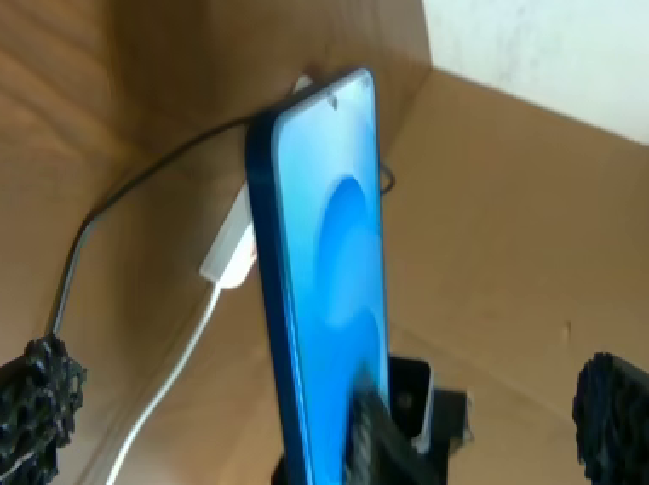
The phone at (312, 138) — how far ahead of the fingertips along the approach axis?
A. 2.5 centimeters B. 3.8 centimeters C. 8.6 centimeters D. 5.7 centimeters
D.
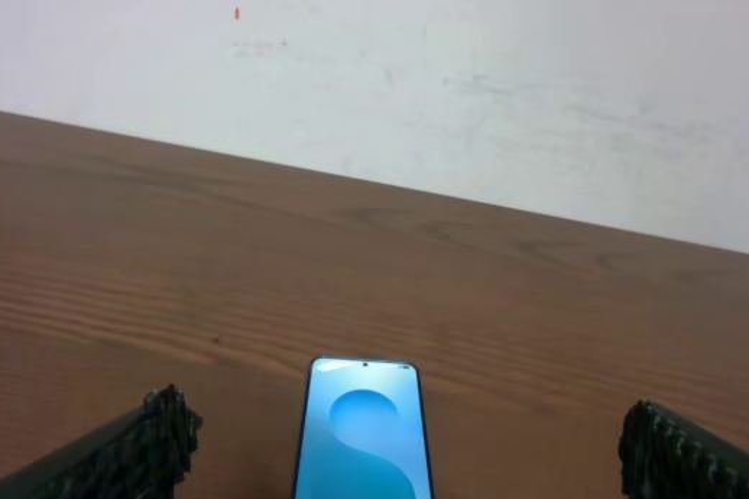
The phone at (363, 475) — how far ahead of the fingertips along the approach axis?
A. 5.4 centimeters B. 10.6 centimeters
B.
